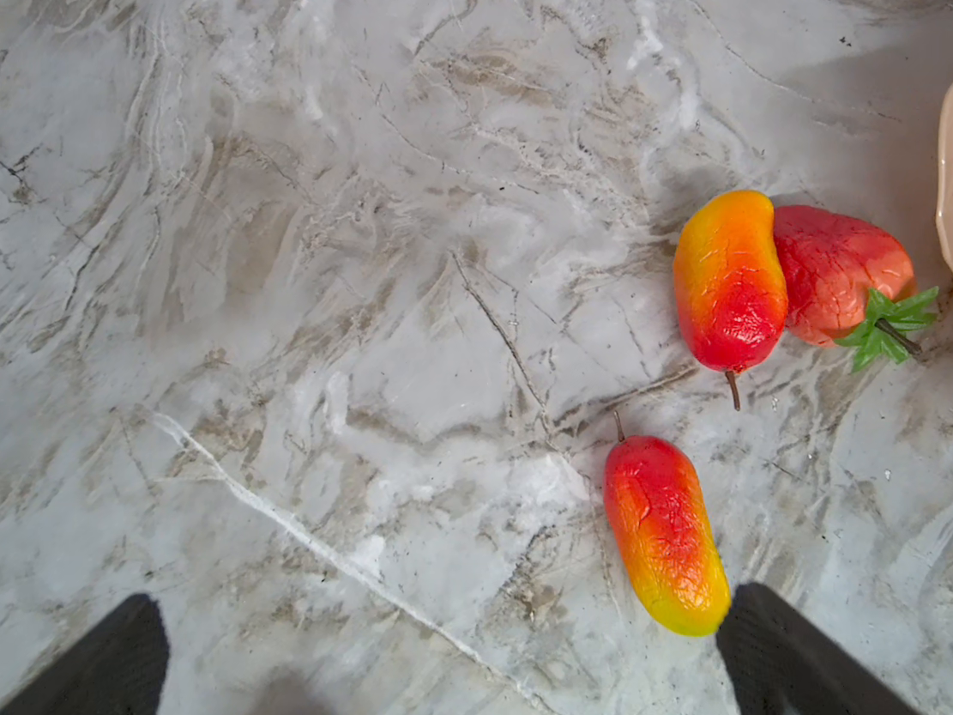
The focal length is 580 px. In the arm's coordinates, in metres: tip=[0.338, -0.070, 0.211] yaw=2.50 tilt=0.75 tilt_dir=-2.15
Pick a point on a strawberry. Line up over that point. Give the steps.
Strawberry: pixel (832, 274)
Going straight down, the gripper lands at: (466, 512)
Error right in the image ≈ 0.164 m
Error up in the image ≈ 0.096 m
Image right, in the arm's axes = (cos(yaw), sin(yaw)) = (cos(2.50), sin(2.50)) = (-0.801, 0.598)
Image up, in the arm's axes = (-sin(yaw), cos(yaw)) = (-0.598, -0.801)
Move = error right × image right + error up × image up = 0.164 × (-0.801, 0.598) + 0.096 × (-0.598, -0.801) = (-0.189, 0.021) m
Goal = tip + move = (0.338, -0.070) + (-0.189, 0.021) = (0.149, -0.049) m
Distance to move = √((-0.189)² + 0.021²) = 0.190 m
Lined up already (within 0.02 m)? 0.190 ≥ 0.02, so no
